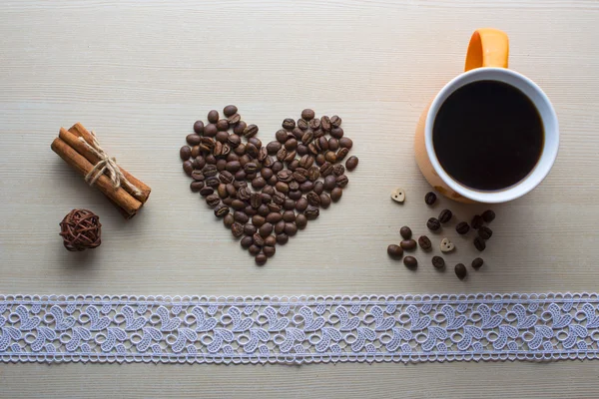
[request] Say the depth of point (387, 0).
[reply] 22.3 in
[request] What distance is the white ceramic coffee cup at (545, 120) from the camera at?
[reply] 19.9 in
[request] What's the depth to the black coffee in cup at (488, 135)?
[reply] 20.0 in
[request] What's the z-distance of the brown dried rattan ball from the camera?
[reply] 20.7 in
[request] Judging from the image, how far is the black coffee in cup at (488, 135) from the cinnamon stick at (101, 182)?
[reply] 10.6 in
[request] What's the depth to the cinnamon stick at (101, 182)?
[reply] 21.2 in
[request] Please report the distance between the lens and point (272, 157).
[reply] 22.1 in
